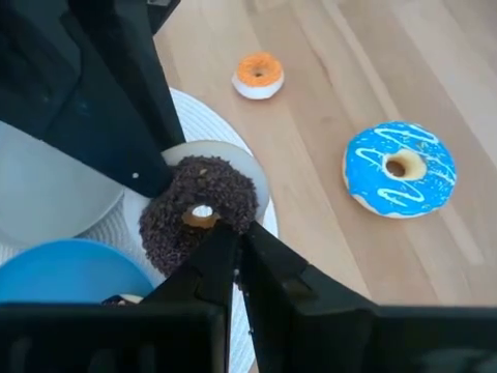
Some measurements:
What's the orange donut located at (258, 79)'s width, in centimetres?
I'd estimate 4.8 centimetres.
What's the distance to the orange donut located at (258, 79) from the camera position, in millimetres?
I'd say 327 millimetres.
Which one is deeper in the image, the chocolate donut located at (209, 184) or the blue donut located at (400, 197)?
the blue donut
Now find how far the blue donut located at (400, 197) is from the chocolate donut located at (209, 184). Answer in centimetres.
Approximately 21.7 centimetres.
